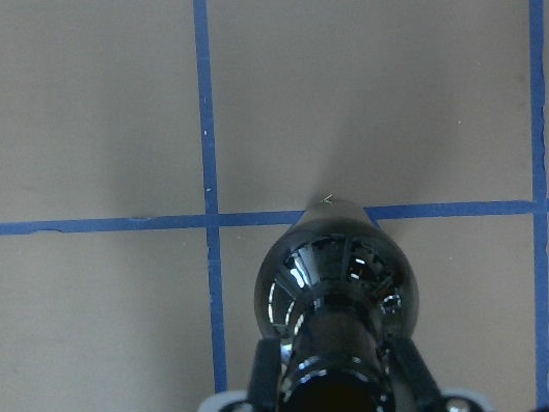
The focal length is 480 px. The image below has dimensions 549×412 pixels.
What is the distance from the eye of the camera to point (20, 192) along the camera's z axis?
0.39 m

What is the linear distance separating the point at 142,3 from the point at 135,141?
0.10m

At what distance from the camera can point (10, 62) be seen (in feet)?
1.26

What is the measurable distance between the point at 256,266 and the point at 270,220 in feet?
0.12

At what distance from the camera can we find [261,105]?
14.19 inches

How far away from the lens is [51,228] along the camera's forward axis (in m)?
0.39

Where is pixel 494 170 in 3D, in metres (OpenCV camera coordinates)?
(0.160, -0.026, 0.340)

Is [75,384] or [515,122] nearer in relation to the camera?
[515,122]

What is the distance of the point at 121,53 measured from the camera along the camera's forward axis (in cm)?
37.2

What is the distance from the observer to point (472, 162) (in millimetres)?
342

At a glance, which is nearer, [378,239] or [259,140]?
[378,239]

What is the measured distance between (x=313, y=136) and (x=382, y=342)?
8.45 inches

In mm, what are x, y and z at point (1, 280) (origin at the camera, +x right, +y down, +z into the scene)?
(-220, 60, 403)

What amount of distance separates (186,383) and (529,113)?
0.33m

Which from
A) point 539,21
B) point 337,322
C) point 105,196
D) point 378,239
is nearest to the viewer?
point 337,322

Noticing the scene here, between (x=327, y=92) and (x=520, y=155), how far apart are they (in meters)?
0.15

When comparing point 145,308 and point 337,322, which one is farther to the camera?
point 145,308

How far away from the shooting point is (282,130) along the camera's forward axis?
36.0 centimetres

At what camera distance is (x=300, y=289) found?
19.0cm

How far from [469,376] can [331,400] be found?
28.8cm

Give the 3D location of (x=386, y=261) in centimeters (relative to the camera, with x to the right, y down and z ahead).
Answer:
(4.6, 2.3, 19.8)

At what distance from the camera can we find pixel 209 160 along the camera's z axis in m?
0.37

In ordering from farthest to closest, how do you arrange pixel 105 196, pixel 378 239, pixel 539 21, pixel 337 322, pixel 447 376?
pixel 105 196 > pixel 447 376 > pixel 539 21 > pixel 378 239 > pixel 337 322
